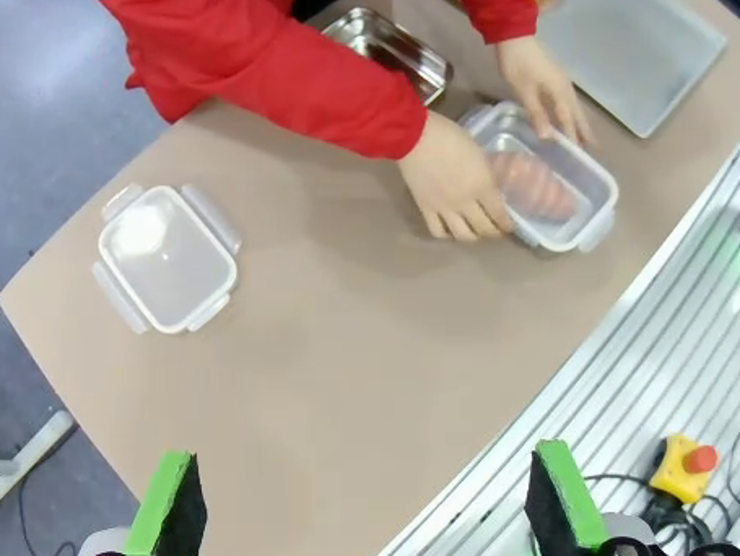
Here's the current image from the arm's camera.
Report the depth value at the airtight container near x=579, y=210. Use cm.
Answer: approximately 71.9 centimeters
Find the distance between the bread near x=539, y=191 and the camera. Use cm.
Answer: approximately 71.5 centimeters
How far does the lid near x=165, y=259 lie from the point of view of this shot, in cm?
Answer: approximately 72.7 centimeters
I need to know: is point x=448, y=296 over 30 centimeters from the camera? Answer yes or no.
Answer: yes
